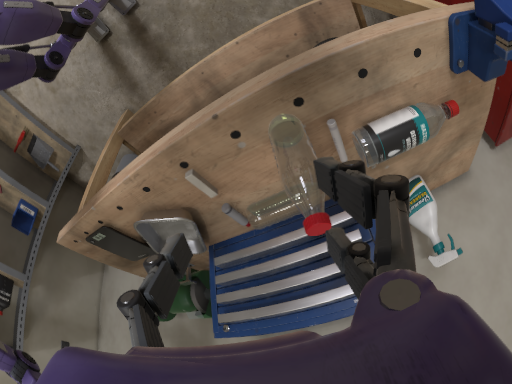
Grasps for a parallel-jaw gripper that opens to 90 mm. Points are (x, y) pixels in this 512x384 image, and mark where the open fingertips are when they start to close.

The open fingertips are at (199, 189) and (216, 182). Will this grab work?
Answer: Yes

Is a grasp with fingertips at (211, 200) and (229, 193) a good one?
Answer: No

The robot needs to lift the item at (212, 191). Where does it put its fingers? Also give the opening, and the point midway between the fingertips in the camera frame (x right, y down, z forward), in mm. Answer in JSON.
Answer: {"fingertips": [[192, 187], [213, 176]], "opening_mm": 56, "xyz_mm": [-111, -20, 452]}

